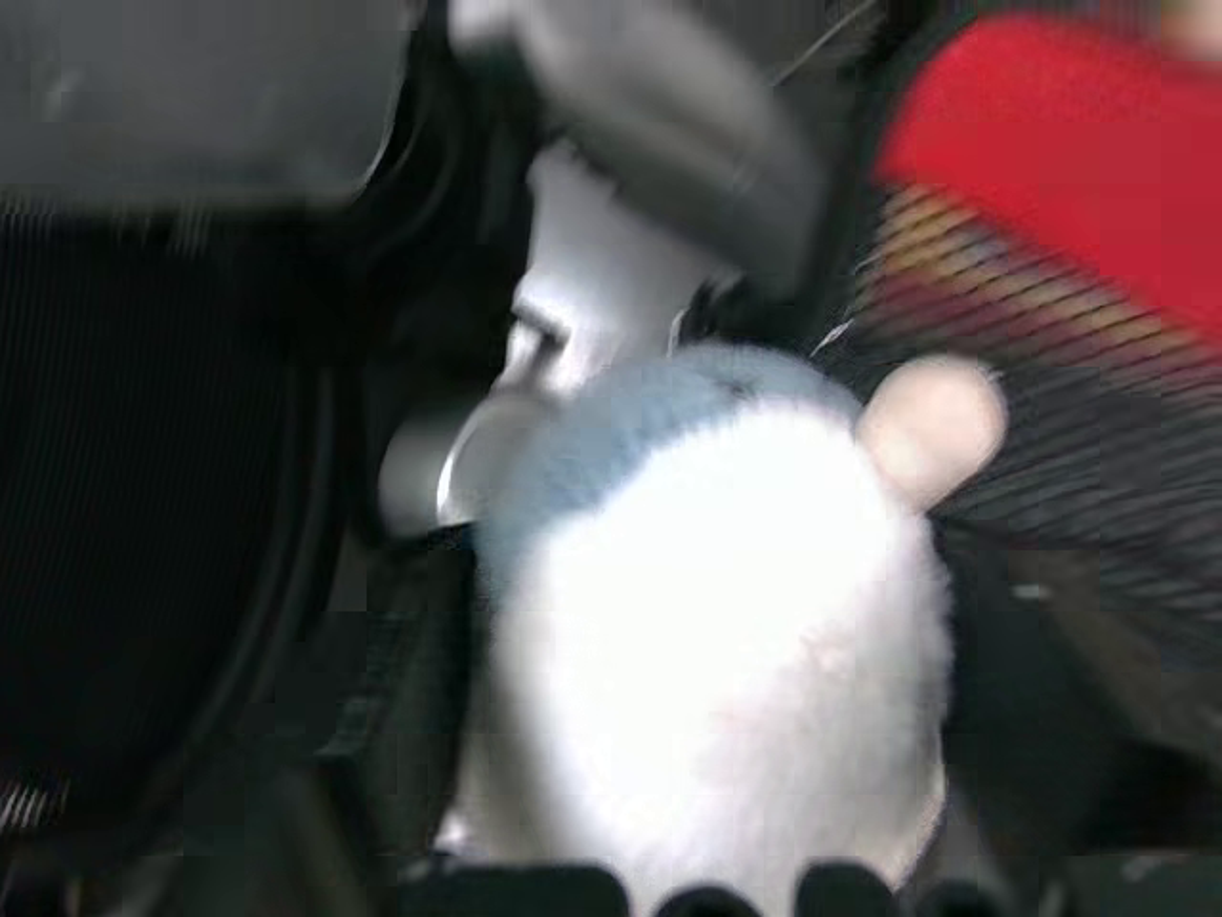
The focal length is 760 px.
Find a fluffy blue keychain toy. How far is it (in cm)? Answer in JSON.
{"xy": [711, 692], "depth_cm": 7.8}
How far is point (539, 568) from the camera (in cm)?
8.7
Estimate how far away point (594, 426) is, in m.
0.09
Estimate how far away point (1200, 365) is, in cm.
14.6
